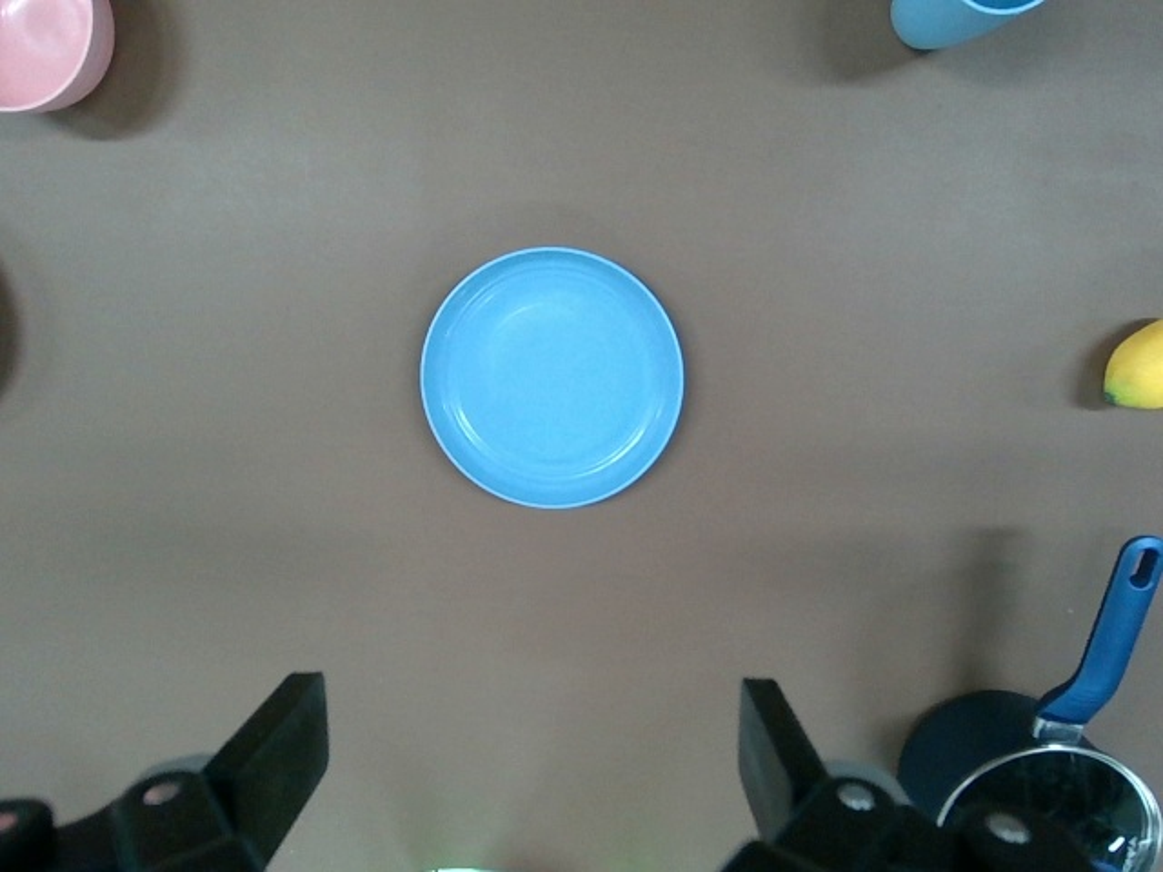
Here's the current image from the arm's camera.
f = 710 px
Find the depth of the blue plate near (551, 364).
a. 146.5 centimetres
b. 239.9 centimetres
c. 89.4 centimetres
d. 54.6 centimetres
d. 54.6 centimetres
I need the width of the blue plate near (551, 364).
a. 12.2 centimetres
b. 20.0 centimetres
b. 20.0 centimetres
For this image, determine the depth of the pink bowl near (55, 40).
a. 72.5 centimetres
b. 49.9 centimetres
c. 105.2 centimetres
b. 49.9 centimetres
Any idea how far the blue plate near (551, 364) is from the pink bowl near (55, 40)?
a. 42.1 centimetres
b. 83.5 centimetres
a. 42.1 centimetres
